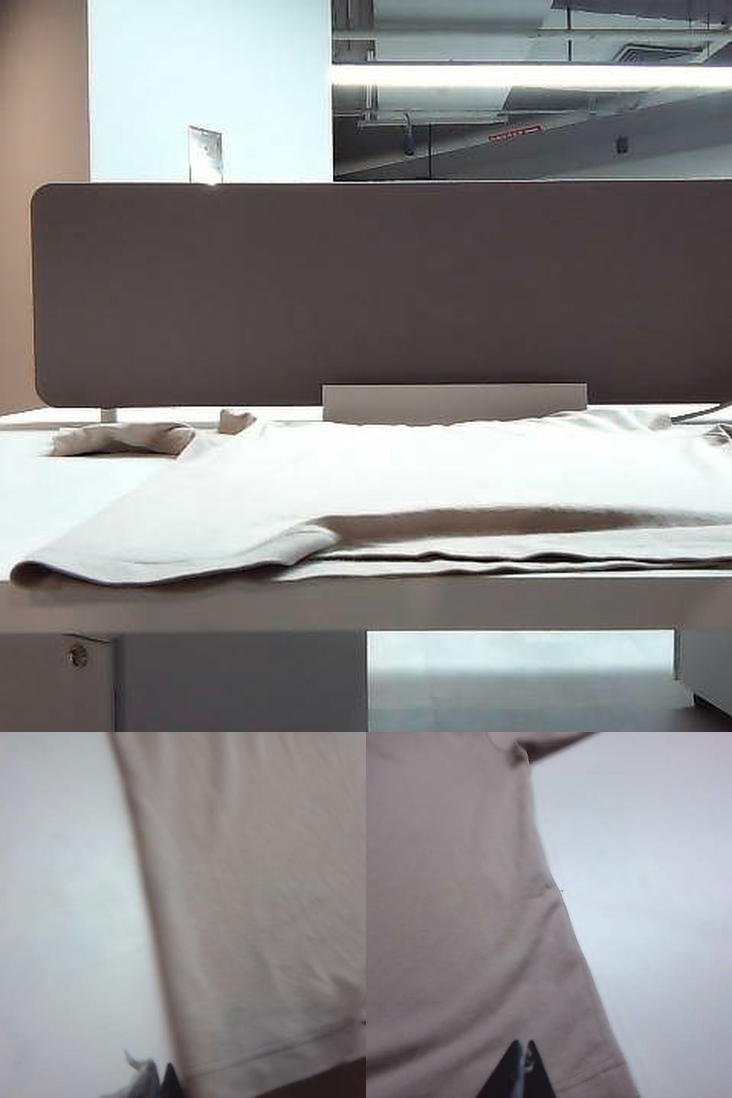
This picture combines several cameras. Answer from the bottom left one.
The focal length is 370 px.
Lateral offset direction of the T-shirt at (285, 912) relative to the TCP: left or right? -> Confirmed: right.
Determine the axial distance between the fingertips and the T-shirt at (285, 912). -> 19.7 cm or so.
